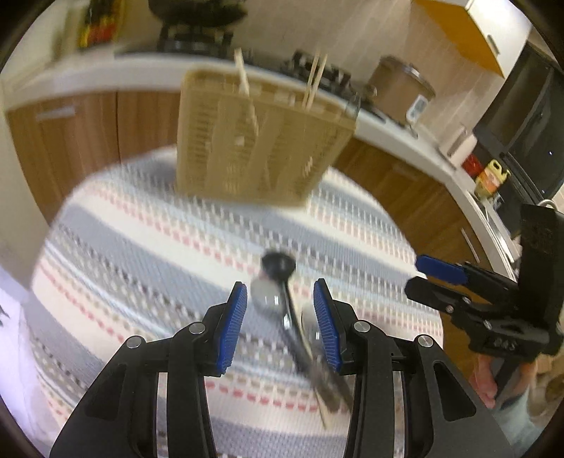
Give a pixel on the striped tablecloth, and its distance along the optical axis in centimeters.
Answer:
(141, 246), 19.5 centimeters

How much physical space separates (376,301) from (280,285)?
0.458 feet

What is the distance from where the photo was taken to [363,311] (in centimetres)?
24.8

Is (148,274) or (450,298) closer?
(450,298)

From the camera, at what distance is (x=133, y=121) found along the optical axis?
0.322 m

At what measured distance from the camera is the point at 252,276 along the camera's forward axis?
22.6 cm

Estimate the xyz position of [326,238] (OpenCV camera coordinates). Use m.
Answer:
(0.061, 0.007, 0.295)

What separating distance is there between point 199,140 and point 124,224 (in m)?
0.127

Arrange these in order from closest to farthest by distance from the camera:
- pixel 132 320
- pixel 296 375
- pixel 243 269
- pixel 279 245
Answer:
pixel 132 320 → pixel 296 375 → pixel 243 269 → pixel 279 245

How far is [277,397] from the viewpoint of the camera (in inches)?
6.32

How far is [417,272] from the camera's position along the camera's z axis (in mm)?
332

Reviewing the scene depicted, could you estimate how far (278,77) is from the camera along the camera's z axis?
14.49 inches

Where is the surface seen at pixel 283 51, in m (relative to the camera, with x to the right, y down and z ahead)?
(0.010, -0.772, 0.683)

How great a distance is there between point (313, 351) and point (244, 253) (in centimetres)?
13.0

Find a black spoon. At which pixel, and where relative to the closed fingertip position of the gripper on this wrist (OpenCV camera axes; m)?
(278,264), offset (-0.003, -0.001, 0.104)

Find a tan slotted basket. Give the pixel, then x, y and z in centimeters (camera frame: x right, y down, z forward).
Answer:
[261,141], at (-2.1, -9.2, 20.2)

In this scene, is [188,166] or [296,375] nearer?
[296,375]

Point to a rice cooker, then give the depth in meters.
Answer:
[398, 88], 0.588 meters

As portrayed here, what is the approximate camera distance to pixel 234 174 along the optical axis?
0.770 feet

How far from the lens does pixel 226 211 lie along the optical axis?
26.1 cm

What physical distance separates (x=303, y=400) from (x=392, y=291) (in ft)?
0.663
